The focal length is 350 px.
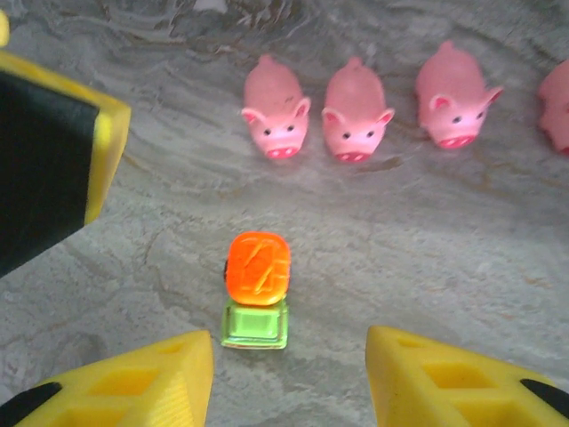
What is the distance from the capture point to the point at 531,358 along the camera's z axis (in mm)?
155

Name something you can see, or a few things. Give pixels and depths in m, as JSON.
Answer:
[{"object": "orange-topped block", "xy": [256, 294], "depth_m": 0.135}]

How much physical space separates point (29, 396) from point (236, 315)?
0.082 metres

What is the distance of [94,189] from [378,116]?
12.2cm

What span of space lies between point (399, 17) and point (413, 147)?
0.274 feet

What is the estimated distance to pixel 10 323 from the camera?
17.6 centimetres

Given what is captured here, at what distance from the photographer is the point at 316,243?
175mm

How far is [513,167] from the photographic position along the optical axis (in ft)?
0.579

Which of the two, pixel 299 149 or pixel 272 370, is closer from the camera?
pixel 272 370

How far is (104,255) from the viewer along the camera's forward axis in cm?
18.1

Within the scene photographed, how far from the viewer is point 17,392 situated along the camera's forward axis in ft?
0.549

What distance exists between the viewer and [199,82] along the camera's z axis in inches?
7.98

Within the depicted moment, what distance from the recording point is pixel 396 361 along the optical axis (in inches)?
2.80

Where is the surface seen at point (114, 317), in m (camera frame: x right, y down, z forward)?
(-0.086, 0.052, 0.173)

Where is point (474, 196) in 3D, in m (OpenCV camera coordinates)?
(0.095, -0.009, 0.175)

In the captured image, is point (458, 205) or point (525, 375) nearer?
point (525, 375)

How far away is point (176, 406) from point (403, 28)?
218 mm
